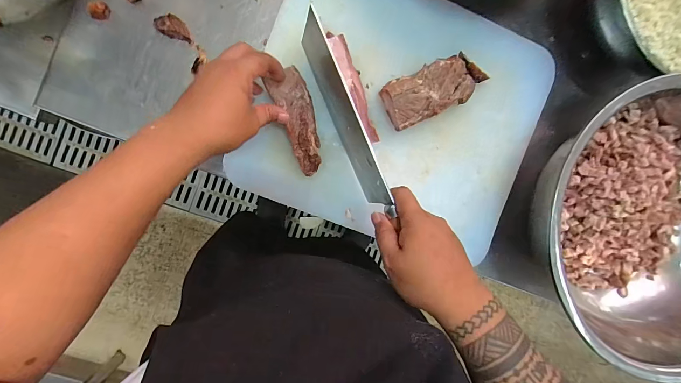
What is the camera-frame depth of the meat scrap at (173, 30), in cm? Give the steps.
Opposite edges: (153, 19), (193, 40)
True size across the line of sight ≈ 5.8 cm
Size in pixels = √((193 - 153)² + (40 - 19)²) = 45 px
Focal length ≈ 330 px
Depth = focal length · true size / size in pixels = 330 · 5.8 / 45 = 42.5 cm
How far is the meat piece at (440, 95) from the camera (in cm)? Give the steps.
Opposite edges: (385, 110), (480, 69)
True size across the line of sight ≈ 13.8 cm
Size in pixels = √((480 - 385)² + (110 - 69)²) = 103 px
Depth = focal length · true size / size in pixels = 330 · 13.8 / 103 = 44.2 cm
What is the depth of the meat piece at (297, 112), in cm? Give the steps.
Opposite edges: (267, 77), (310, 176)
True size across the line of sight ≈ 13.8 cm
Size in pixels = √((310 - 267)² + (176 - 77)²) = 108 px
Depth = focal length · true size / size in pixels = 330 · 13.8 / 108 = 42.2 cm
